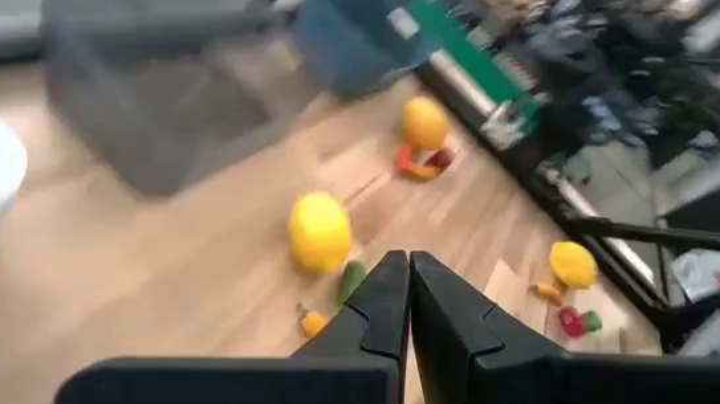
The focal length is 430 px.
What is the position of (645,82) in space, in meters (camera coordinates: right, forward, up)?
(0.334, 0.488, 0.140)

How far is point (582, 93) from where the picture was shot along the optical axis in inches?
18.73

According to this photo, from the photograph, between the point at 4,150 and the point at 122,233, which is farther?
the point at 122,233

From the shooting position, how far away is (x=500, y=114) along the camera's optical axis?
77.1 cm

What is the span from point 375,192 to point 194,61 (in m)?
0.226

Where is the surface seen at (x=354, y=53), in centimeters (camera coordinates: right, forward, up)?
(-0.6, 49.0, 17.0)

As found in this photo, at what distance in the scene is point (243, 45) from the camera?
0.486 metres

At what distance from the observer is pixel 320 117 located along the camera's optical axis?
0.494 meters

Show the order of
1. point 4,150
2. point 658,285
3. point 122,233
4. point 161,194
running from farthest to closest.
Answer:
point 658,285 > point 161,194 > point 122,233 > point 4,150

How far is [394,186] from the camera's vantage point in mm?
501

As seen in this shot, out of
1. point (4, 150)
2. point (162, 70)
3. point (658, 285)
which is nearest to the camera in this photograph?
point (4, 150)

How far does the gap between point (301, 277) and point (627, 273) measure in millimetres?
611

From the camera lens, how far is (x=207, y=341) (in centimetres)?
28.3

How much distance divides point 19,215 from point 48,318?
0.069 metres

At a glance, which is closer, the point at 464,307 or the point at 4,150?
the point at 464,307

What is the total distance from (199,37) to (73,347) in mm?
317

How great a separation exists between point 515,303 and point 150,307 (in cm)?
39.3

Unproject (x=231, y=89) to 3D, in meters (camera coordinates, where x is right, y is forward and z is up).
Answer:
(-0.129, 0.434, 0.113)

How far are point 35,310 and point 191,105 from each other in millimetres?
212

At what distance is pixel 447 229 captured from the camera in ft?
1.672

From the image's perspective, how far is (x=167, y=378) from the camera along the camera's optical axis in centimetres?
3.5

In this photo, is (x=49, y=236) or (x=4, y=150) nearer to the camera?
(x=4, y=150)

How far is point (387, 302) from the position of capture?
0.075 metres
